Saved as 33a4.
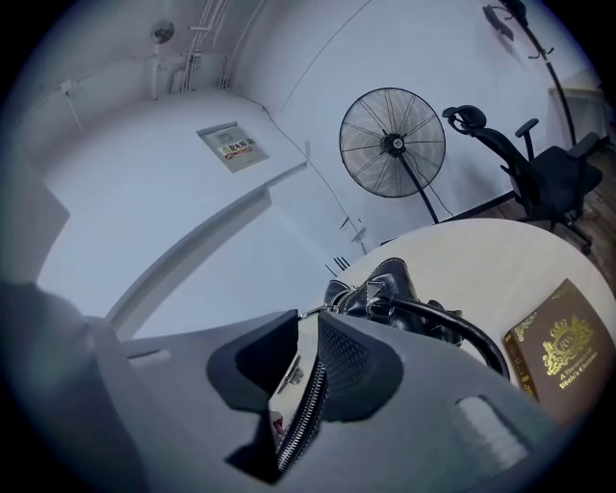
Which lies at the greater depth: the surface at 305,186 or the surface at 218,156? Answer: The surface at 305,186
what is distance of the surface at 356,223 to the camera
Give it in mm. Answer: About 1565 mm
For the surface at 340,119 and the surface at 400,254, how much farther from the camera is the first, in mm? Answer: About 543 mm
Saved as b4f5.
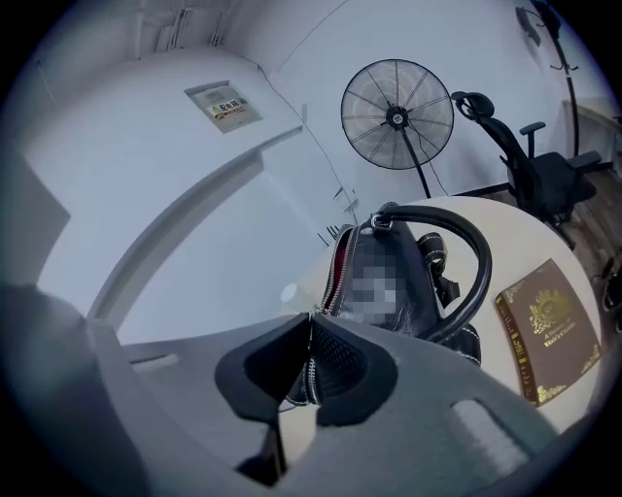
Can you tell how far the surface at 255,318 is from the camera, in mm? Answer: About 882 mm
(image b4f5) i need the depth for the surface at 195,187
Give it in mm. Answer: About 672 mm
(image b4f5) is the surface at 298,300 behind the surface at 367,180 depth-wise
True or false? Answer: False
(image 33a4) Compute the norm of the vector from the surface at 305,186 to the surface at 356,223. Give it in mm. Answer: About 687 mm
